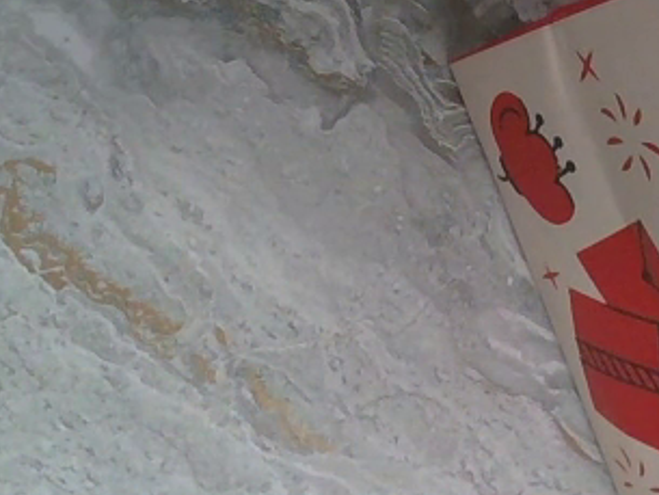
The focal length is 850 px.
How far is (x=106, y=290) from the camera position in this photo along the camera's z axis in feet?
0.72

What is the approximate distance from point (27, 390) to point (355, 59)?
12.0 cm

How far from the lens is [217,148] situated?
22.6cm

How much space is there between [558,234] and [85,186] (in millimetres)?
125

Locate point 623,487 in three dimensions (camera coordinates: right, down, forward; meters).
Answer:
(0.096, 0.078, 0.265)

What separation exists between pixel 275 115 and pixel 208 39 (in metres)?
0.03

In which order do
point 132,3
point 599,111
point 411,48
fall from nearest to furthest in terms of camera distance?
point 599,111
point 132,3
point 411,48

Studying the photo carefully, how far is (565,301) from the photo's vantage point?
0.808ft

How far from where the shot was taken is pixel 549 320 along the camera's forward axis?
261mm

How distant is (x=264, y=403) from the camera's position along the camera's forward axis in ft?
0.76

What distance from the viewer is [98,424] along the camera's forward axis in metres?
0.22

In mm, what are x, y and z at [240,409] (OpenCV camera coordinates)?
(-23, 43, 230)

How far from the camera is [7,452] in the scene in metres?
0.21

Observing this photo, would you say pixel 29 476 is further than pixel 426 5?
No

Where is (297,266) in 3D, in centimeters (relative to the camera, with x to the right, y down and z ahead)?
(-0.8, 0.5, 23.4)

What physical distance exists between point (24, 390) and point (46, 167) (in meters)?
0.05

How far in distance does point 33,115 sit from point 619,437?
0.19 meters

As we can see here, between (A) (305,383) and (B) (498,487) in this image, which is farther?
(B) (498,487)

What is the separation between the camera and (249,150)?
0.23 meters

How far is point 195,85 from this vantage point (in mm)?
223

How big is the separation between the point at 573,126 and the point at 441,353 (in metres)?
0.08

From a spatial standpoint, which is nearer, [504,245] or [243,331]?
[243,331]

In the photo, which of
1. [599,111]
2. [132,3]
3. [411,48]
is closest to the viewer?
[599,111]
